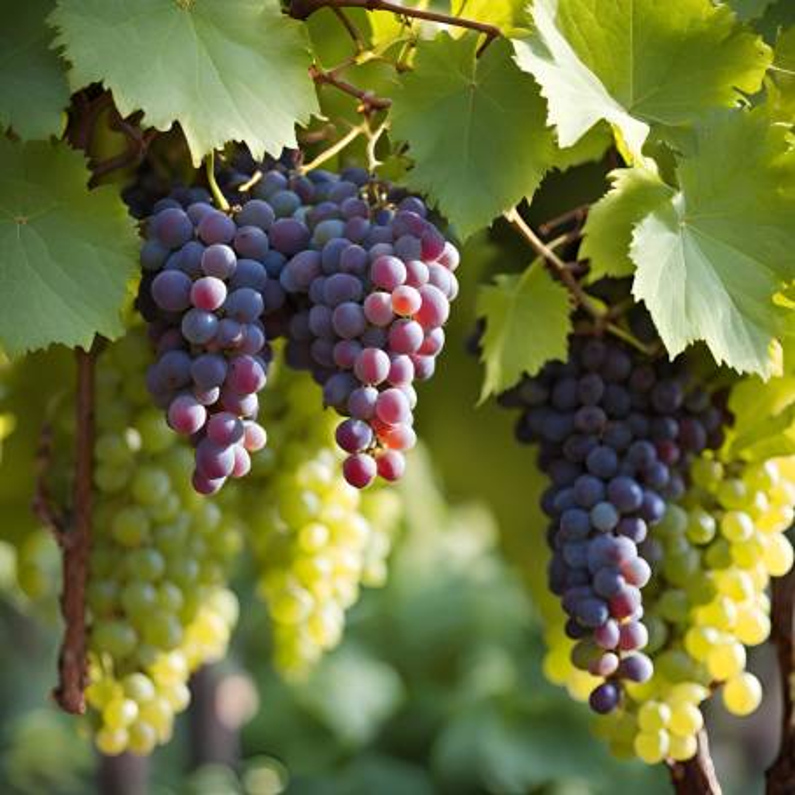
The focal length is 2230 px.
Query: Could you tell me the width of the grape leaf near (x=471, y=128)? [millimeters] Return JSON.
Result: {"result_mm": 90}
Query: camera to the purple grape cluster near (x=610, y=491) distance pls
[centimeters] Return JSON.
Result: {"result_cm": 116.2}
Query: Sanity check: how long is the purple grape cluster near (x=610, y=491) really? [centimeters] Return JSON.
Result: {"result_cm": 19.5}
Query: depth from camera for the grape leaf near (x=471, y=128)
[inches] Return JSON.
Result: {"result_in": 42.1}
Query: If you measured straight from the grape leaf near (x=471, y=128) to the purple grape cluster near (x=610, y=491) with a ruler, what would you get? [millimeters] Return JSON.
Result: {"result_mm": 214}
